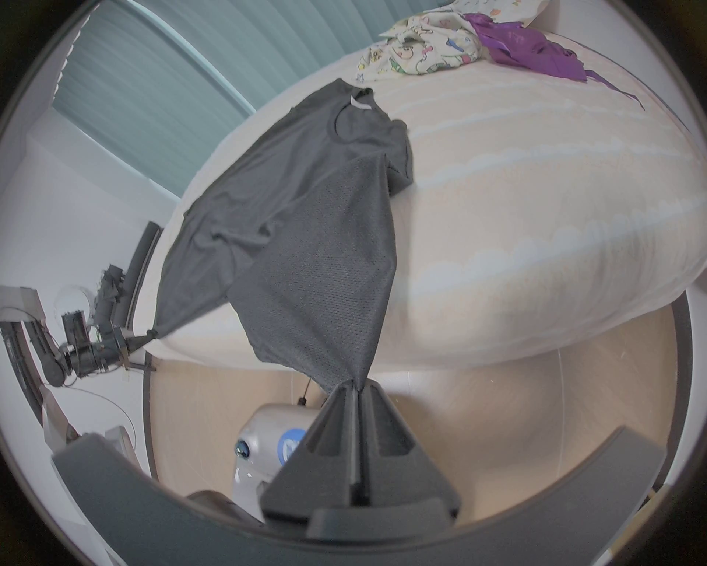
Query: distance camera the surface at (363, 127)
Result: 194mm.
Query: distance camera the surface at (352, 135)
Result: 198mm.
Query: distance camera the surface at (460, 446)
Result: 328mm.
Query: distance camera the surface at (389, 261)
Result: 108mm.
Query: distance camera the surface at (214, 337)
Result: 205mm.
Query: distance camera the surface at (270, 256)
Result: 152mm.
